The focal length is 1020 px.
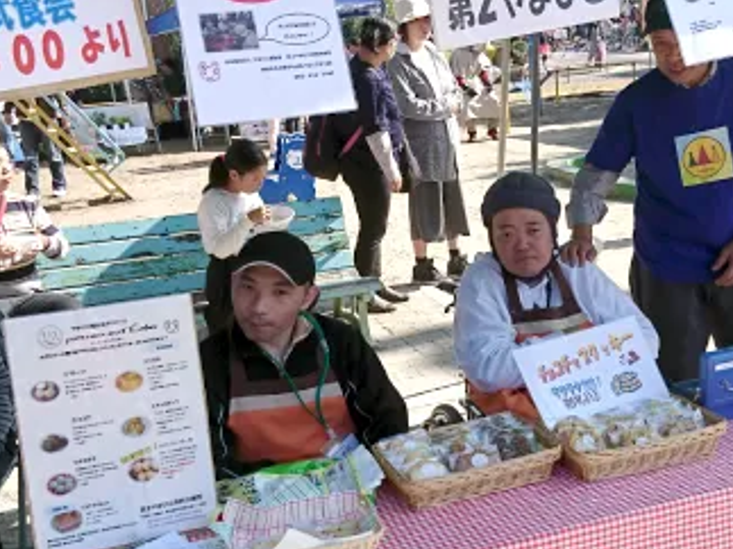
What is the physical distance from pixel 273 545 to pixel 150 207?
31.9 ft

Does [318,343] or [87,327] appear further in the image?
[318,343]

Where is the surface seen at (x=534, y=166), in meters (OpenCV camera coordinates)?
(0.76, -0.49, 4.57)

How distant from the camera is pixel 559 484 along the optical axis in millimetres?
2350

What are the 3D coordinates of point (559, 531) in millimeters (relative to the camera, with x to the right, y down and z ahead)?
(404, 538, 2128)

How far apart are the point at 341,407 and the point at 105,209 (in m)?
9.32

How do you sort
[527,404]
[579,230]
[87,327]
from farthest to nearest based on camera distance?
[579,230]
[527,404]
[87,327]

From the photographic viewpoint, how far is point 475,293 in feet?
9.71

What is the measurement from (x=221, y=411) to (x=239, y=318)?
249 millimetres

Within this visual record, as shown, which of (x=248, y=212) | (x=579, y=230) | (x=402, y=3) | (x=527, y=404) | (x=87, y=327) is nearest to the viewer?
(x=87, y=327)

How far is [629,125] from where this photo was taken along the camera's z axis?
3425 millimetres

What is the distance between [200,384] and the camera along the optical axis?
7.62 feet

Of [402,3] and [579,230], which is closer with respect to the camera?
[579,230]

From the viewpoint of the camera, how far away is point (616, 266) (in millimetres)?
7242

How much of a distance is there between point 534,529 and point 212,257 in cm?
297

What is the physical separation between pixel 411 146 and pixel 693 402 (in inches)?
171

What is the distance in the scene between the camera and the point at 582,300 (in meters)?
3.03

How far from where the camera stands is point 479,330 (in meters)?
2.92

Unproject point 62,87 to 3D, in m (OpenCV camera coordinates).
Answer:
(-0.64, -0.40, 2.17)

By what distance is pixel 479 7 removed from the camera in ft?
8.45

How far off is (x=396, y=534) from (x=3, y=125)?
11.1 m

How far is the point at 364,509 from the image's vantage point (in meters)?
2.16
